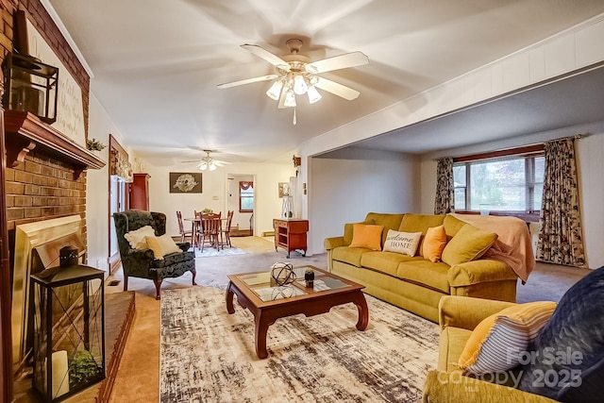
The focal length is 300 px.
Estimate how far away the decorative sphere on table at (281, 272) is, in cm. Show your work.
Edges: (270, 274), (295, 274)
Actual size ~ 24.7 cm
Size in the image = 295 - 270 = 25 px
Distance = focal length * actual size / size in the image = 300 * 24.7 / 25 = 296.4 cm
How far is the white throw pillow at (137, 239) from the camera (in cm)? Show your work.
Edges: (124, 235), (155, 235)
Actual size ~ 39.3 cm
Size in the image = 155 - 124 = 31 px
Distance = focal length * actual size / size in the image = 300 * 39.3 / 31 = 380.3 cm
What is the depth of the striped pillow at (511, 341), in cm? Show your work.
Edges: (458, 365), (557, 303)
Actual size ~ 42.7 cm
Size in the image = sqrt((557 - 458)**2 + (365 - 303)**2) = 117 px
Distance = focal length * actual size / size in the image = 300 * 42.7 / 117 = 109.5 cm
